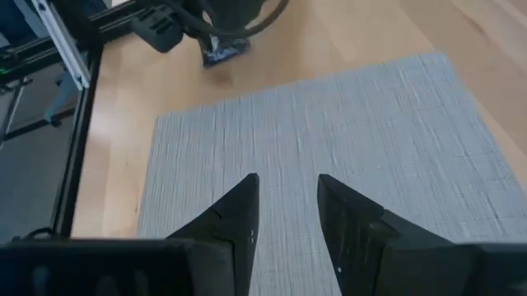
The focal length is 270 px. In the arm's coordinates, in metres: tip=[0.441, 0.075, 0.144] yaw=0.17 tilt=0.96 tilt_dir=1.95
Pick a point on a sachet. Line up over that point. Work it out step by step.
Sachet: pixel (224, 53)
Spot straight below the gripper: (325, 256)
Offset right in the picture ≈ -0.108 m
Offset up in the picture ≈ 0.278 m
Picture right, in the arm's axes = (cos(yaw), sin(yaw)) = (cos(0.17), sin(0.17)) = (0.986, 0.169)
Picture up, in the arm's axes = (-sin(yaw), cos(yaw)) = (-0.169, 0.986)
Move = offset right × picture right + offset up × picture up = -0.108 × (0.986, 0.169) + 0.278 × (-0.169, 0.986) = (-0.153, 0.256) m
Goal = tip + move = (0.441, 0.075) + (-0.153, 0.256) = (0.288, 0.331) m
Length of the move = √((-0.153)² + 0.256²) = 0.298 m
Lined up before the move (within 0.02 m)? 0.298 ≥ 0.02, so no
